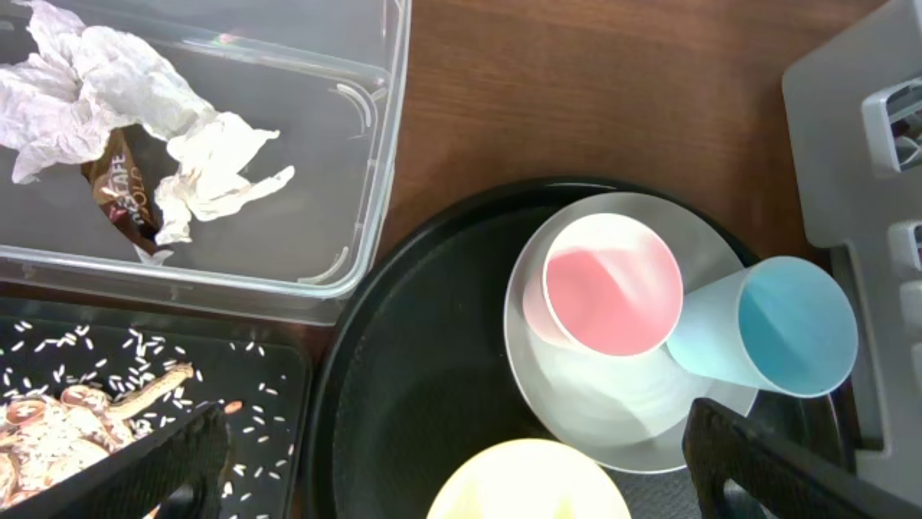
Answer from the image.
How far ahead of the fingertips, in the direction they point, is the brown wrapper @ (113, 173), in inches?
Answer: Something like 7.7 inches.
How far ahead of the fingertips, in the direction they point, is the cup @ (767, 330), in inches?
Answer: Something like 6.2 inches.
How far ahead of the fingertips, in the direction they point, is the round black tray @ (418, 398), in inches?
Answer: Something like 6.3 inches.
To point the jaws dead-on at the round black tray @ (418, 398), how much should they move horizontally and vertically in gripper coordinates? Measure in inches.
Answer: It's 1.1 inches left and 5.5 inches down.
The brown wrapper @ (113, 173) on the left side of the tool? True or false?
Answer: true
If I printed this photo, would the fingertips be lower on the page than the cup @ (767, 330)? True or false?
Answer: True.
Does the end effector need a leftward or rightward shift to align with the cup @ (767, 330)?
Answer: right
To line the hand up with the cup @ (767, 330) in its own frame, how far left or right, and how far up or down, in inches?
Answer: Move the gripper 7.1 inches right and 3.4 inches down.
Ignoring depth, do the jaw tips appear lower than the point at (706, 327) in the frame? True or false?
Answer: True.
